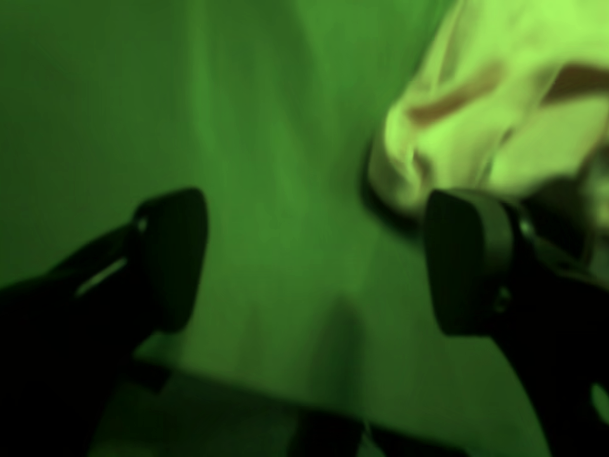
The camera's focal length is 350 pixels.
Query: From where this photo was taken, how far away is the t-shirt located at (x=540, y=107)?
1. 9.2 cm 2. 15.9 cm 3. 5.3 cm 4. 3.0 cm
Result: 2
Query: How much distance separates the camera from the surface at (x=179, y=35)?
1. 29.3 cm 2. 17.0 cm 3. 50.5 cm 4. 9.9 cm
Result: 2
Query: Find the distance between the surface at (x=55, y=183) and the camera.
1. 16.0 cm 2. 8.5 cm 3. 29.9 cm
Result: 1
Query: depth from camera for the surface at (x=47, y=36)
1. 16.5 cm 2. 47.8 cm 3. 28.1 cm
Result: 1
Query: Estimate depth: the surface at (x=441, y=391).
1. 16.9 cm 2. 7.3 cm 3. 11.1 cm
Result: 1
